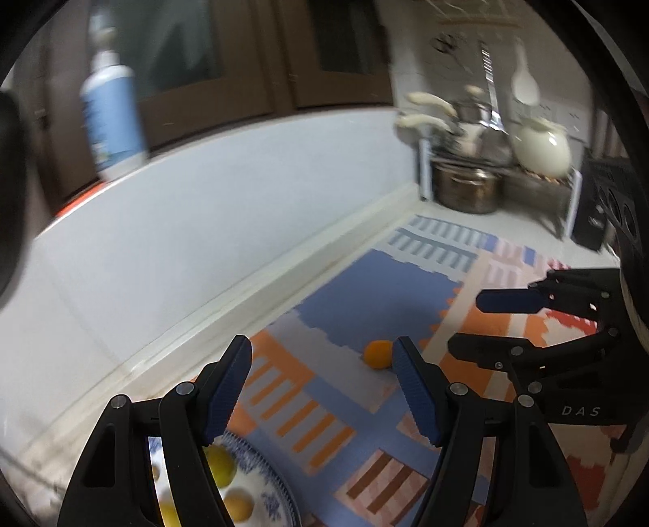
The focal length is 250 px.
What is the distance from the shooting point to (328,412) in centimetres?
22.0

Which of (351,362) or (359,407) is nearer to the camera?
(359,407)

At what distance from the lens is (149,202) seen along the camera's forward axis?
0.205m

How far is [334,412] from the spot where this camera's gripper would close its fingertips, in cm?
13.5

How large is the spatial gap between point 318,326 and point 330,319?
1.9 cm

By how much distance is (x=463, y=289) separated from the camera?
32.4 centimetres

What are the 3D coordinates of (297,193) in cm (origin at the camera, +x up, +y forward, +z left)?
(11.6, 34.3, 3.5)

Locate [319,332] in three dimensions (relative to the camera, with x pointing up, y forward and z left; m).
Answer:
(-0.072, 0.308, 0.003)

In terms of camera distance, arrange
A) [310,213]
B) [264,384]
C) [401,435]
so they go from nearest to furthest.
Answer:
[401,435] < [264,384] < [310,213]

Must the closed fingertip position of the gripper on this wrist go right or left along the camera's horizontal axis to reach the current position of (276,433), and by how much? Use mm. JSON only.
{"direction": "left", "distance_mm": 45}

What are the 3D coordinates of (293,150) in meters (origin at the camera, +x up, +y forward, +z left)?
(0.172, 0.312, 0.038)

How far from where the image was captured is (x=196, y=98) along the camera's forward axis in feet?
0.793

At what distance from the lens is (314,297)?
1.187 feet

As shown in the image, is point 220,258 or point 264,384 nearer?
point 264,384

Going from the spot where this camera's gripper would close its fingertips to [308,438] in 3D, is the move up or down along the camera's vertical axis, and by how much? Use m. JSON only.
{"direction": "down", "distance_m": 0.120}

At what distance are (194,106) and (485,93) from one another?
61.2 centimetres

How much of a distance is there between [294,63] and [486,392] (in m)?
0.542

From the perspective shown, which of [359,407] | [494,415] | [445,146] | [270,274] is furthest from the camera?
[445,146]

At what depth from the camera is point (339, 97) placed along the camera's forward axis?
0.404m

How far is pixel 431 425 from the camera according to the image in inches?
2.46

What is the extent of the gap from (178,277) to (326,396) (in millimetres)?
212

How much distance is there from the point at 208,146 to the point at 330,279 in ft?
0.854

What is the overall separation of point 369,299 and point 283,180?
20.2cm

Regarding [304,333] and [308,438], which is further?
[304,333]

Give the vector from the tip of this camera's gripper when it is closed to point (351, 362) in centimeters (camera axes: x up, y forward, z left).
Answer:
(-6.2, 13.4, -3.3)

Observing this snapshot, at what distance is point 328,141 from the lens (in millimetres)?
347

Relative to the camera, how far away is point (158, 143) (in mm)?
234
